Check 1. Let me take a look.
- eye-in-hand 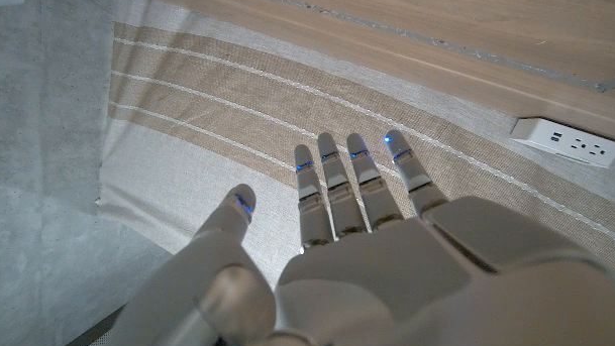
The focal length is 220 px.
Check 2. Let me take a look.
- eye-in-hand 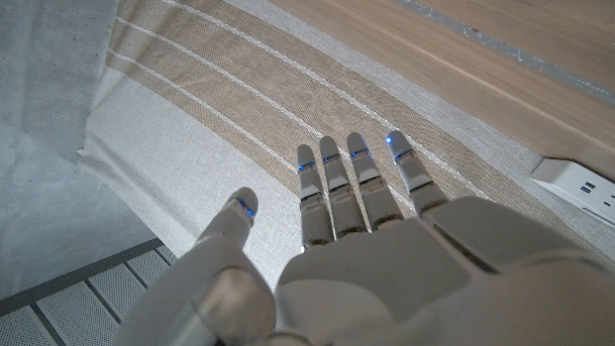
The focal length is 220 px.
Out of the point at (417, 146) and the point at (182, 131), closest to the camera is the point at (417, 146).
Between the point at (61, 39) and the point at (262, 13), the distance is 28 in.
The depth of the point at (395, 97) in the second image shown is 20 in.
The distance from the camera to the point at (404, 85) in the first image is 22 in.
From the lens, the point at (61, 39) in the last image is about 29 in away.
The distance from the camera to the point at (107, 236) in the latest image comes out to 51 in.
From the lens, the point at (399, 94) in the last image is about 20 in away.
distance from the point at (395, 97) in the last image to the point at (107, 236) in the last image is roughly 64 in
